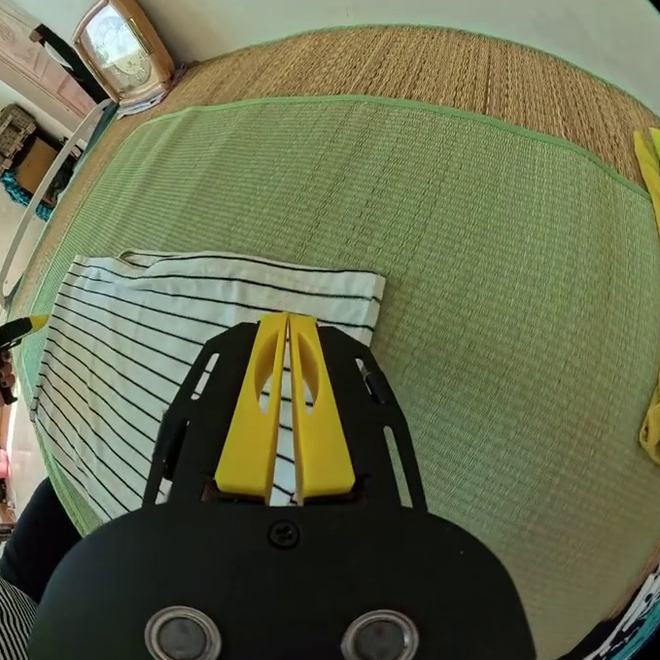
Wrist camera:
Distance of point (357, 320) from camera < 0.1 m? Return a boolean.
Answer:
False
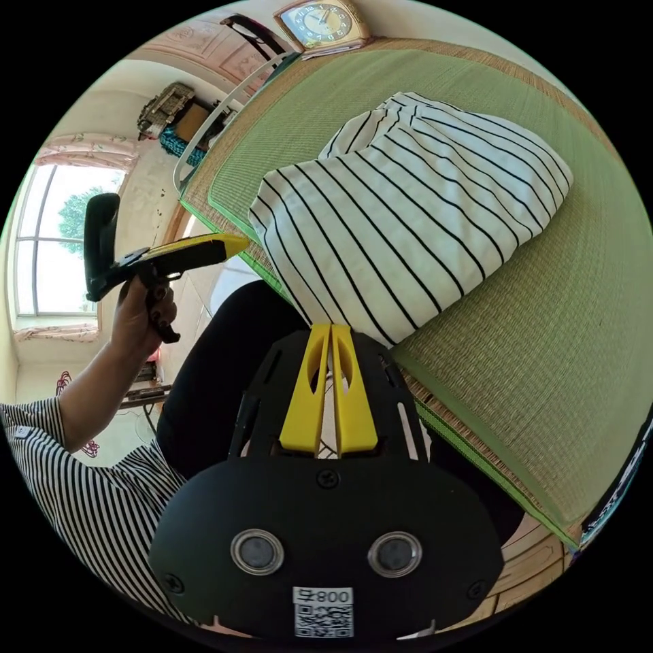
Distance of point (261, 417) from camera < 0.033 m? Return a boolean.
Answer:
False
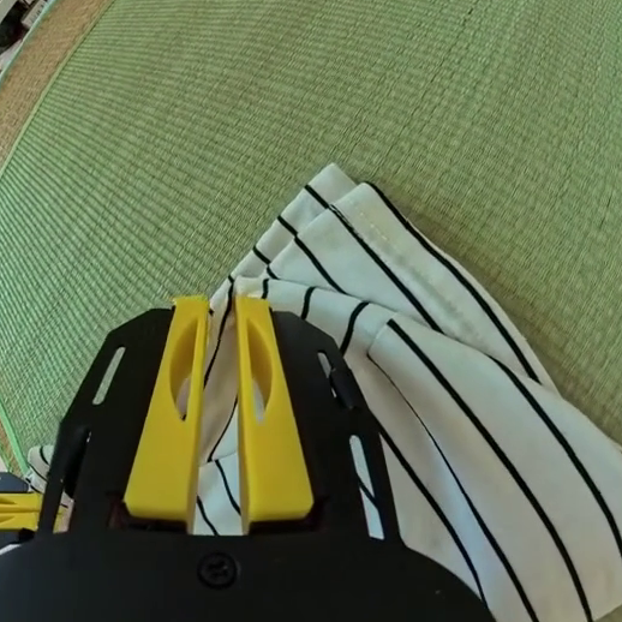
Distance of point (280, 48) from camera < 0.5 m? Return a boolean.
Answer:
True
